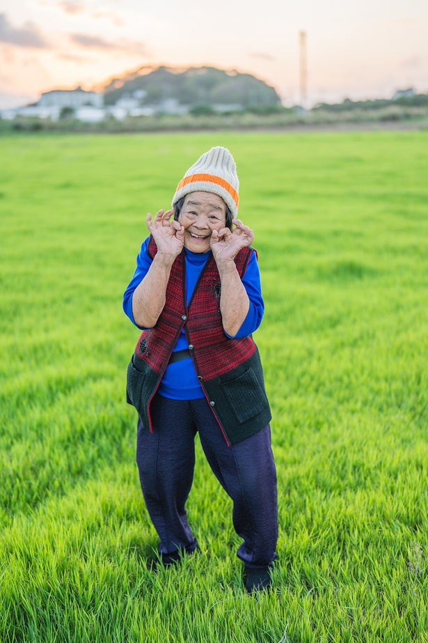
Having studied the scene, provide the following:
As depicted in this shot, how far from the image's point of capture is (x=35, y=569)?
220cm

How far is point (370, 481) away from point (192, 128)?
4139 cm

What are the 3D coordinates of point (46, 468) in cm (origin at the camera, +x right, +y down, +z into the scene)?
(-97, 85, 296)

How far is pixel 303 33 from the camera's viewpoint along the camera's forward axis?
47906 mm

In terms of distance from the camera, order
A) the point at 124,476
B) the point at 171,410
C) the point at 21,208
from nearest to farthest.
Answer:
the point at 171,410
the point at 124,476
the point at 21,208

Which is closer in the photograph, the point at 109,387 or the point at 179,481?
the point at 179,481

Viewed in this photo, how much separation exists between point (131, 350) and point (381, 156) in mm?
16214

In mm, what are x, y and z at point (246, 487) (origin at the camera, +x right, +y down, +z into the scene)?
(128, 662, 2047)

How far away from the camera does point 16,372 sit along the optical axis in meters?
4.21

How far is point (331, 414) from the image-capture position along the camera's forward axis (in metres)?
3.47

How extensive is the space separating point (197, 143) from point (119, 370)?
23534mm

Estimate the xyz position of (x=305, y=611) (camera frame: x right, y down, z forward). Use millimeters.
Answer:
(353, 1112, 1969)

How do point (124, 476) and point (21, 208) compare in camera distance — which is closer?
point (124, 476)

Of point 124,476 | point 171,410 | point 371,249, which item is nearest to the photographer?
point 171,410

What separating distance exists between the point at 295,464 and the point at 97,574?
1260 millimetres

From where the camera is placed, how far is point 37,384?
3912 millimetres

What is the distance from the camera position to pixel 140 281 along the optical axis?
6.48 feet

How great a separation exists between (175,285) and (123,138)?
3397 cm

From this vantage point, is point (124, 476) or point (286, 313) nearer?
point (124, 476)

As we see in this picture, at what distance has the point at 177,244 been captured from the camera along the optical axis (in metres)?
1.84

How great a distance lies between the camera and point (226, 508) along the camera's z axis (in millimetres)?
2633

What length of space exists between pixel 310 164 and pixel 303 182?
3582 millimetres

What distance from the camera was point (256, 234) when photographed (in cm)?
871
